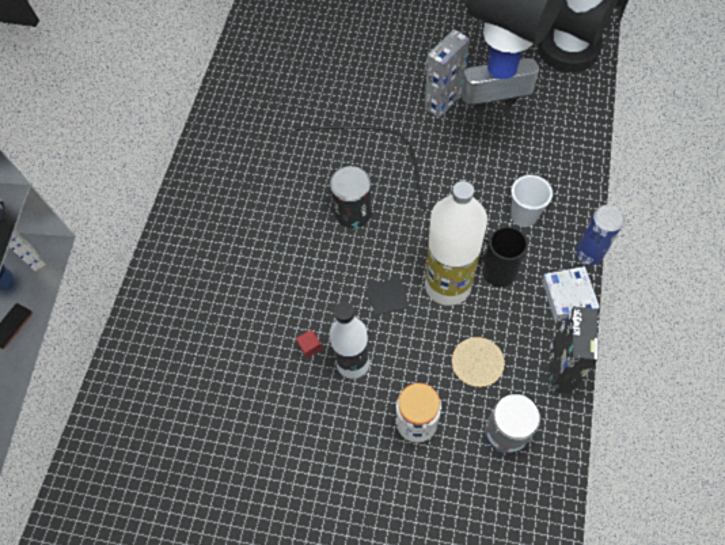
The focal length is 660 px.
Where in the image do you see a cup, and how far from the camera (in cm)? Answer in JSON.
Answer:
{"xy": [530, 196], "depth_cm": 129.5}

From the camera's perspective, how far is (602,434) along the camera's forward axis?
195.9 cm

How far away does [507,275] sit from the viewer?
1197 millimetres

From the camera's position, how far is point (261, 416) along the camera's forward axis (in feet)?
3.771

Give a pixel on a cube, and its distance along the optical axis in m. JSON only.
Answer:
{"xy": [308, 344], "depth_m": 1.172}

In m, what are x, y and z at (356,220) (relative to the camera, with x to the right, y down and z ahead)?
(-0.011, -0.098, 1.286)

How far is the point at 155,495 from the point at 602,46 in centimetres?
127.6

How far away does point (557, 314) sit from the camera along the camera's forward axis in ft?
3.890

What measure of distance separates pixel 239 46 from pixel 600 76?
81.1 centimetres

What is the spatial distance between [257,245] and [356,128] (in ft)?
1.109

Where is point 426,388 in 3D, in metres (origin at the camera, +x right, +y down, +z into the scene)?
(0.102, 0.182, 1.033)

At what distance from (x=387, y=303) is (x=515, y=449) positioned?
35.1cm

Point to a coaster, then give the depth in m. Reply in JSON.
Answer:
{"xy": [478, 362], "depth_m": 1.172}

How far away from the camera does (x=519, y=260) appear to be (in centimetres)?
115.7

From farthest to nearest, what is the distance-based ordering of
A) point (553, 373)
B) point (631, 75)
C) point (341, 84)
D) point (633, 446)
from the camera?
point (631, 75), point (633, 446), point (341, 84), point (553, 373)

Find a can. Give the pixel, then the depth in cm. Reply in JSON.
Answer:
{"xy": [600, 234], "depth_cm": 115.6}

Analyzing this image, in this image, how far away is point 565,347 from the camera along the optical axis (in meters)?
1.049

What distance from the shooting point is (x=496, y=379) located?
1.155 meters

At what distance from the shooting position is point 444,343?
1.196 metres

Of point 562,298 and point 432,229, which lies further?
point 562,298

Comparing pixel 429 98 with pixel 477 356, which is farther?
pixel 429 98
